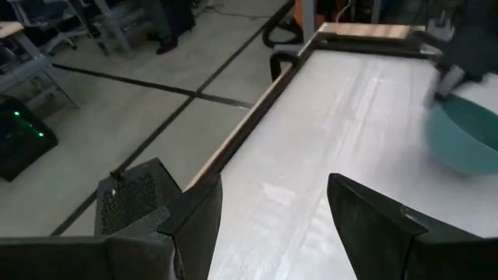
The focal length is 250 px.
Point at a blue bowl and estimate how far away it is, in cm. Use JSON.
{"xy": [448, 135], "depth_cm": 35.4}
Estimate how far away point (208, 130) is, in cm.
190.6
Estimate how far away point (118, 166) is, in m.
1.783
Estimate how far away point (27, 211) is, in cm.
163.9
